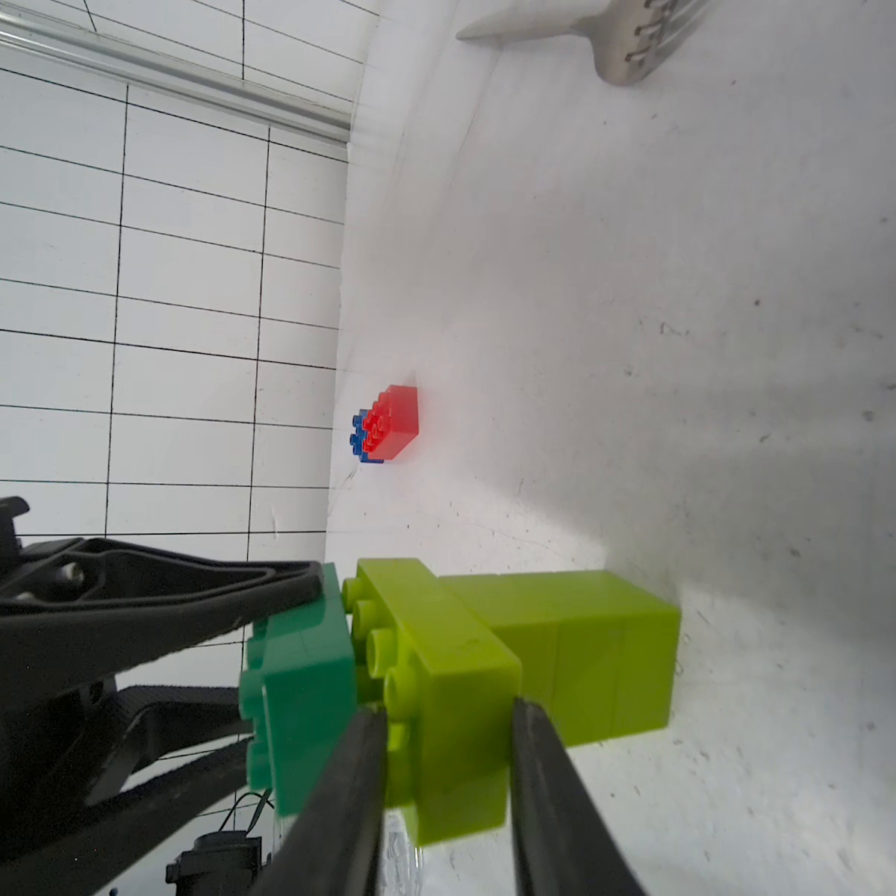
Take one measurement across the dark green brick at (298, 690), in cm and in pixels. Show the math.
True size ≈ 2.6 cm
Opposite edges: (240, 693), (356, 688)
Size in the image = sqrt((356 - 240)^2 + (693 - 688)^2) = 116 px
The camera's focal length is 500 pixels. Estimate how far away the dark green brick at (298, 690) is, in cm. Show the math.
Distance = focal length * true size / size in the image = 500 * 2.6 / 116 = 11.2 cm
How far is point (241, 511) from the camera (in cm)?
67.7
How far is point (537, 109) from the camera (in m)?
0.215
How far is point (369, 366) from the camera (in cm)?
48.2
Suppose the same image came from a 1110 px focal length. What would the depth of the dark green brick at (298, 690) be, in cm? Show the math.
Distance = focal length * true size / size in the image = 1110 * 2.6 / 116 = 24.9 cm
